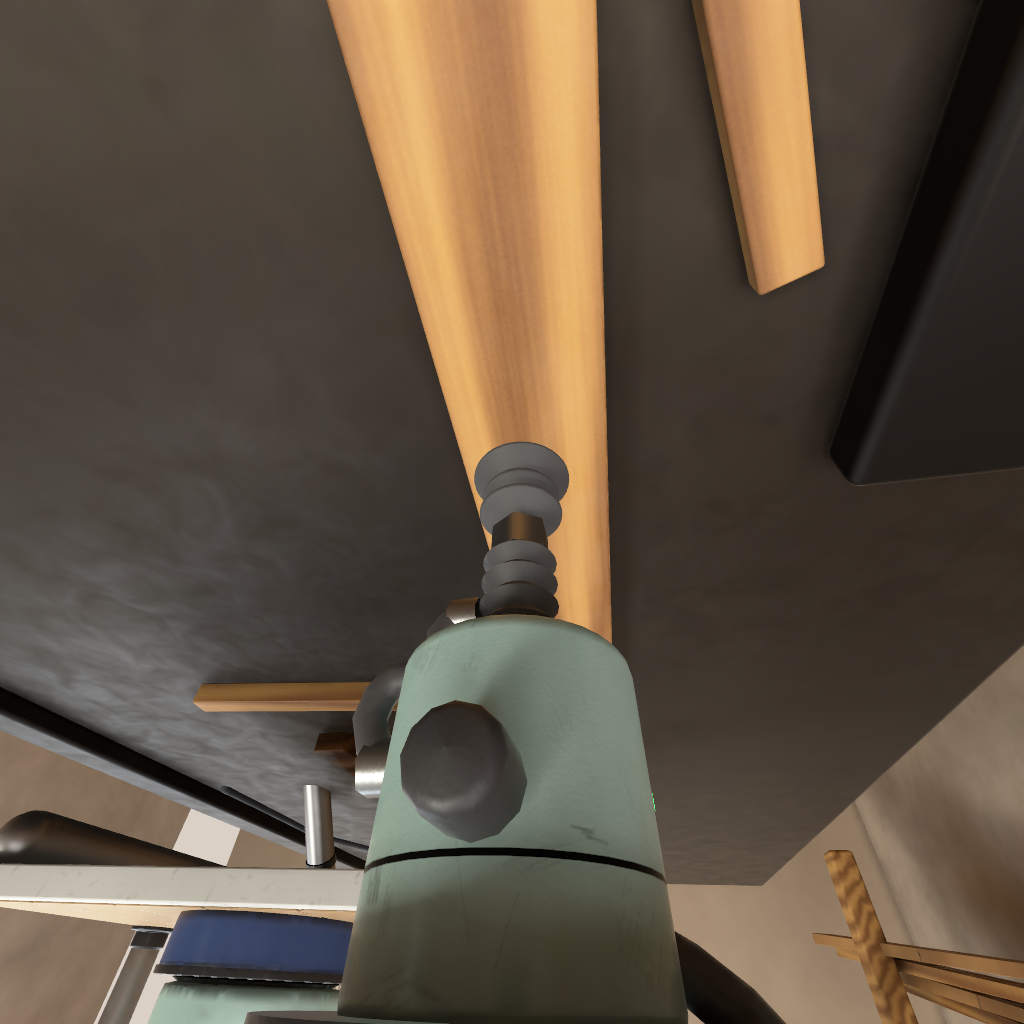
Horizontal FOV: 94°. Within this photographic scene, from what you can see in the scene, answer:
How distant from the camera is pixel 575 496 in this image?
0.32 metres

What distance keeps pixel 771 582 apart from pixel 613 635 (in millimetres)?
161

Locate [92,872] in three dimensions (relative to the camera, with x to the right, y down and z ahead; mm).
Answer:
(-373, 320, 421)

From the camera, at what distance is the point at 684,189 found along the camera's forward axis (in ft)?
0.73

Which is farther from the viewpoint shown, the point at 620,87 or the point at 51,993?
the point at 51,993

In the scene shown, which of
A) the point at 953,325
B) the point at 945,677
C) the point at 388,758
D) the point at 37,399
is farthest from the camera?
the point at 945,677

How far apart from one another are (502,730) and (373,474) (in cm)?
32.5

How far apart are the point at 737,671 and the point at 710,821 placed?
2.268 feet

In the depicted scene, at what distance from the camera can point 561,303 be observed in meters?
0.23

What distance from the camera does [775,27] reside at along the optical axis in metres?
0.17

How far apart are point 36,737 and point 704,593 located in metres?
0.97

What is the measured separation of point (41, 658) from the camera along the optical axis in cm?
59.3

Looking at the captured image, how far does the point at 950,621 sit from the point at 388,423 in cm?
55.3

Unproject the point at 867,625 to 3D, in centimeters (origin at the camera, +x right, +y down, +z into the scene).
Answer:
(35.2, 11.3, 46.9)

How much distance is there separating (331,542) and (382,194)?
0.27 meters

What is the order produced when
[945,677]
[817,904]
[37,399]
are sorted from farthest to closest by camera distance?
[817,904] > [945,677] > [37,399]

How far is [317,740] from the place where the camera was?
2.392 ft

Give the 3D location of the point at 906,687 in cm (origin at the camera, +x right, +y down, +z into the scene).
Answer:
(46.4, 20.6, 55.6)

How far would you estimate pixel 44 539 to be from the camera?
0.42 m

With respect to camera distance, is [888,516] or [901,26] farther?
[888,516]

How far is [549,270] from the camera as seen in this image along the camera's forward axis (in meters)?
0.22

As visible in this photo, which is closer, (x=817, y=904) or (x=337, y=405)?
(x=337, y=405)

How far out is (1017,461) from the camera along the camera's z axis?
27.4cm
